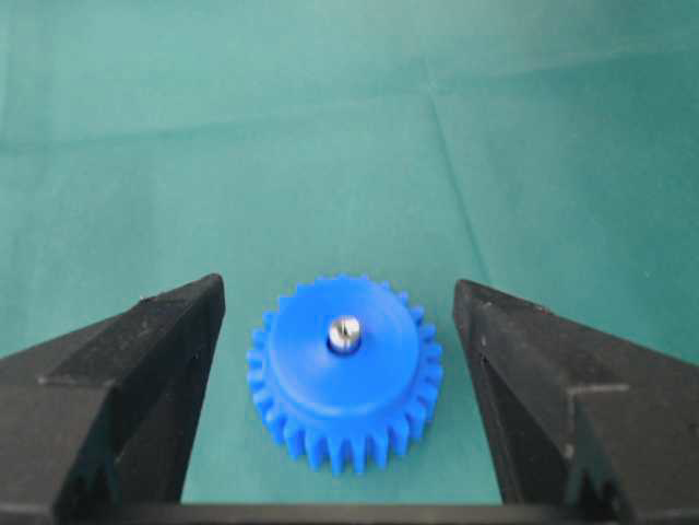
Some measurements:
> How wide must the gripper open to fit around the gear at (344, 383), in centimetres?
For the gear at (344, 383), the width is 7.8cm.
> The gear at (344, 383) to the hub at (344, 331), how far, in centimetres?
Measured in 3D, the distance from the gear at (344, 383) to the hub at (344, 331) is 1.9cm.
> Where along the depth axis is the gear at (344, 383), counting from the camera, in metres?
From where the picture was taken, the gear at (344, 383) is about 0.264m away.
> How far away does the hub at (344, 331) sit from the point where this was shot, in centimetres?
The estimated depth of the hub at (344, 331) from the camera is 26.9cm.
